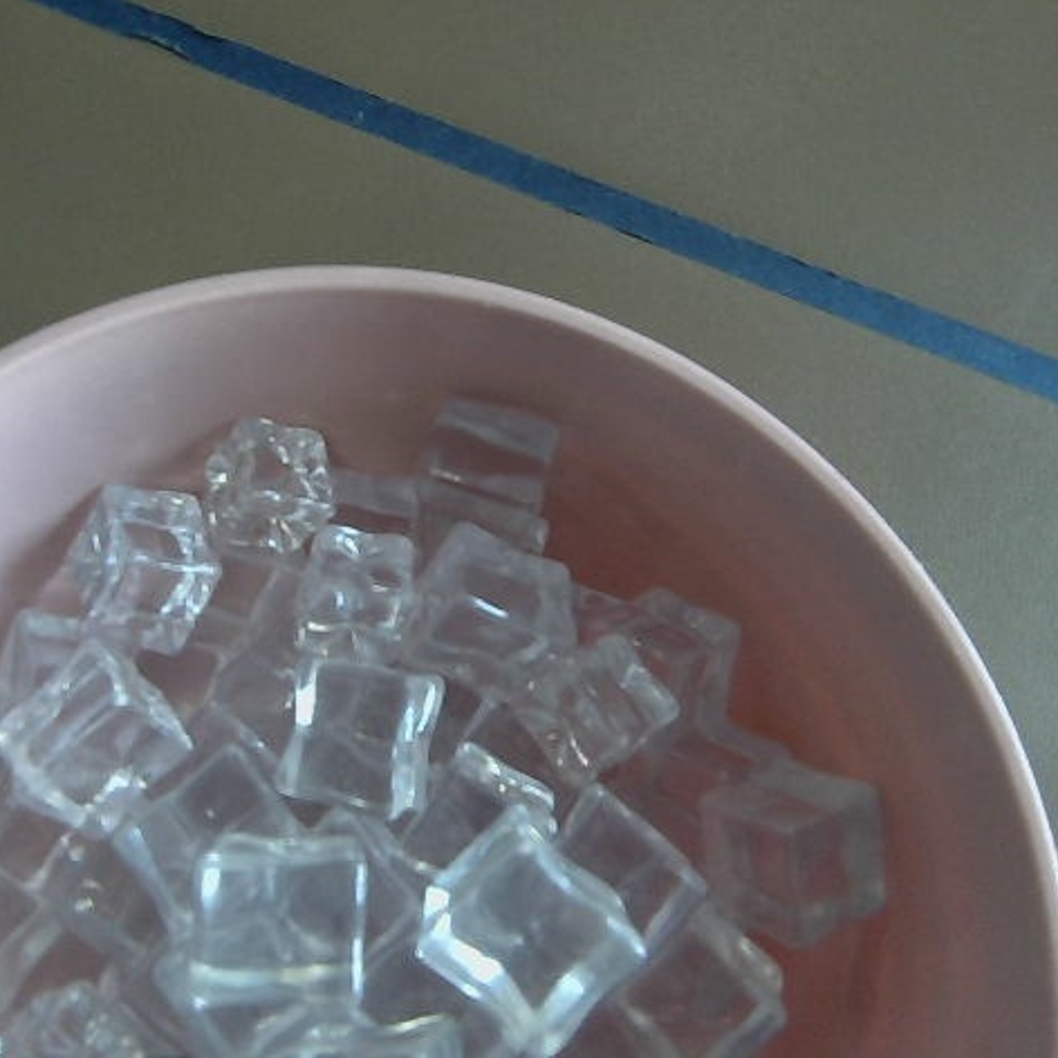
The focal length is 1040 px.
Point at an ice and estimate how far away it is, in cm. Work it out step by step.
Position in the image: (525, 933)
Edge pixels: (453, 864), (596, 1003)
Size in pixels = sqrt((596 - 453)**2 + (1003 - 864)**2) = 199 px
Physical size ~ 3.3 cm
Distance = focal length * physical size / size in pixels = 1040 * 3.3 / 199 = 17.2 cm
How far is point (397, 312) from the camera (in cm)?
15.9
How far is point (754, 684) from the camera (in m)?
0.189
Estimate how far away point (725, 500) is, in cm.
16.8
